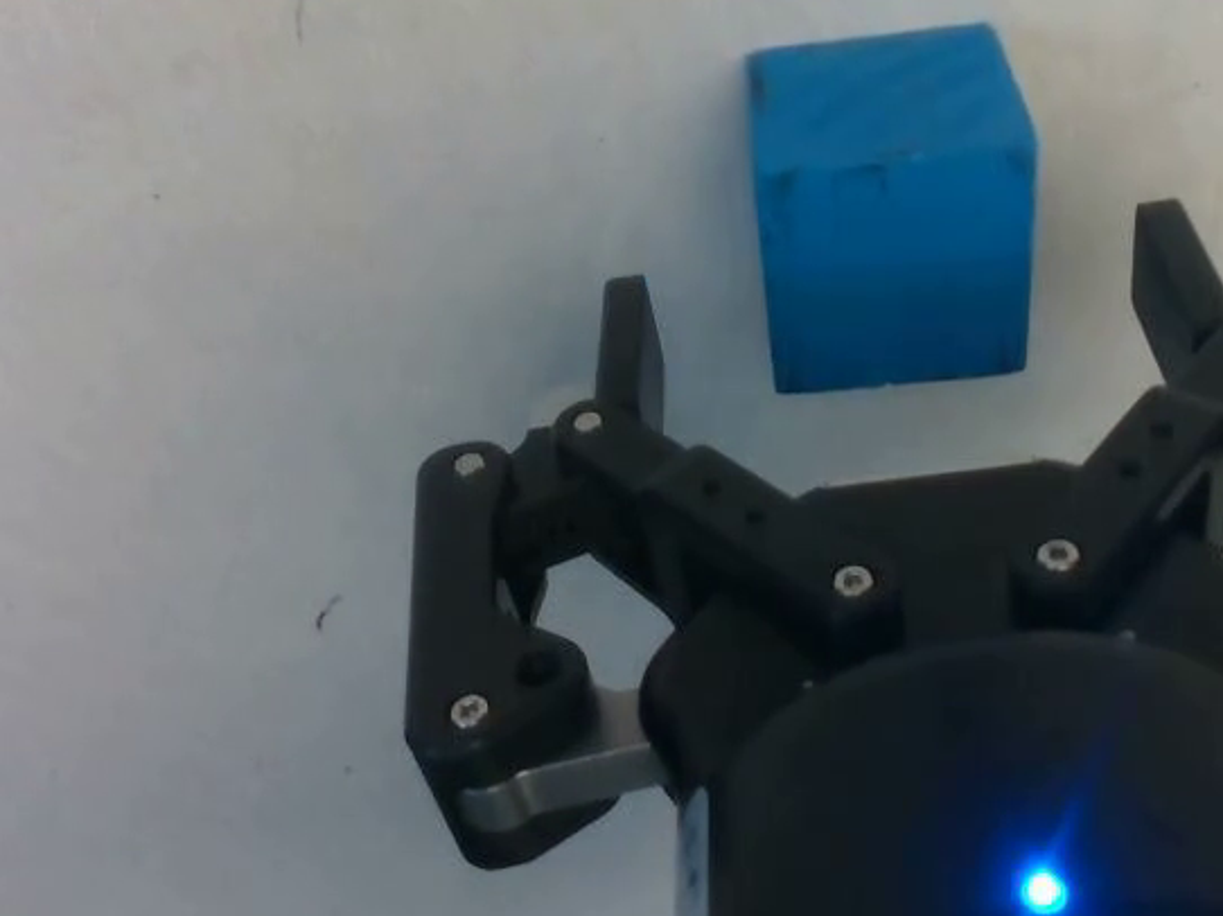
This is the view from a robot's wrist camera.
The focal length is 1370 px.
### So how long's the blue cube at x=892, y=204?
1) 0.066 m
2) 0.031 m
1) 0.066 m

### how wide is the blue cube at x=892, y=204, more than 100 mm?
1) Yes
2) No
2) No

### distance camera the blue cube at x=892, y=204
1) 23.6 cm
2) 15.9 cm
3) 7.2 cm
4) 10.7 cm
1) 23.6 cm

